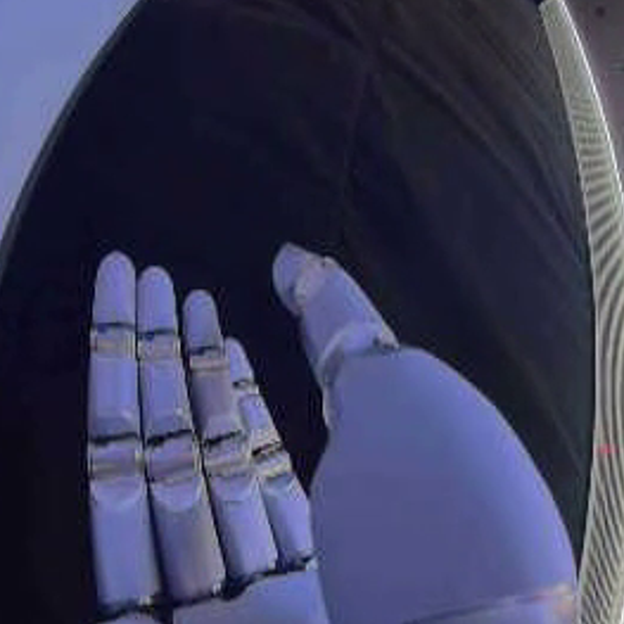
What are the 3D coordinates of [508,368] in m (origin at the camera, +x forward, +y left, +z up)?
(0.836, -0.580, -0.118)

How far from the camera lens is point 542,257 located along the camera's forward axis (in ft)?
3.44

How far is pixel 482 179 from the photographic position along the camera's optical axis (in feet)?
3.06

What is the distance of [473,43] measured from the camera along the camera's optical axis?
1.12m

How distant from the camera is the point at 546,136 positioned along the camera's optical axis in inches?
52.16

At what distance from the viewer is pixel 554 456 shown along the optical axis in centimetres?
89.8

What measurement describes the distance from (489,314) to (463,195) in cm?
28.7

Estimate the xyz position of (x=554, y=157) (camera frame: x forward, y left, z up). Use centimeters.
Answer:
(131.8, -120.0, 68.8)

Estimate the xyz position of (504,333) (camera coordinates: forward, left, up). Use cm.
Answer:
(85.1, -56.6, -3.4)

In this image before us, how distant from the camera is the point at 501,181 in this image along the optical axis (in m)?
0.99

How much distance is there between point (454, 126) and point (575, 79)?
1.84 m

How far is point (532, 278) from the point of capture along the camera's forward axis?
98.3 centimetres

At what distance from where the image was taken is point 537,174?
116.5cm

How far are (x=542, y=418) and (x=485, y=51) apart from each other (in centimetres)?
125.9

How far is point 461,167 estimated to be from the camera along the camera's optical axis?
888mm

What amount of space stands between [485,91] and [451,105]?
30.4cm
